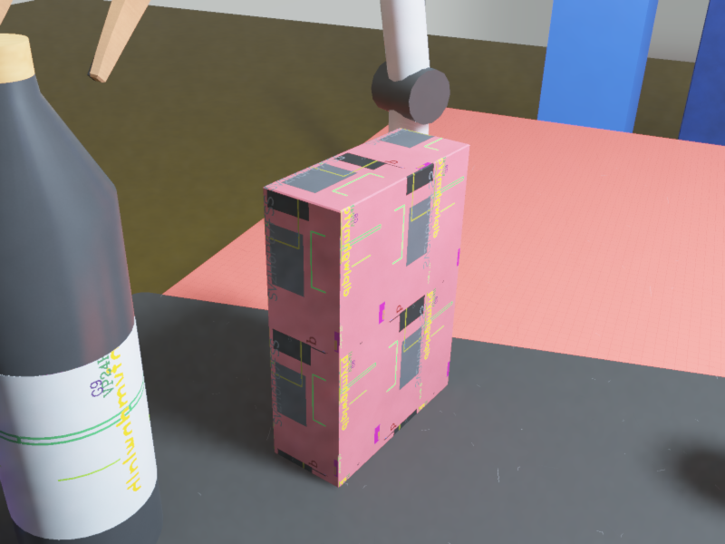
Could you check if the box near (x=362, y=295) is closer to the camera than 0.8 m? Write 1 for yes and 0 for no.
1
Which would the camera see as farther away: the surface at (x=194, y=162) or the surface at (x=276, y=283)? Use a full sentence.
Between the surface at (x=194, y=162) and the surface at (x=276, y=283), the object deeper in the scene is the surface at (x=194, y=162).
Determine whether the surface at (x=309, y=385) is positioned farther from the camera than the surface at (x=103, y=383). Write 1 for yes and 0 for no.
1
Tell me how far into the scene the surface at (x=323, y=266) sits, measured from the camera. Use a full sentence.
From the lens, the surface at (x=323, y=266) is about 0.455 m away.
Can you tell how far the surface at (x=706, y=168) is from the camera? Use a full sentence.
The estimated depth of the surface at (x=706, y=168) from the camera is 1.114 m.
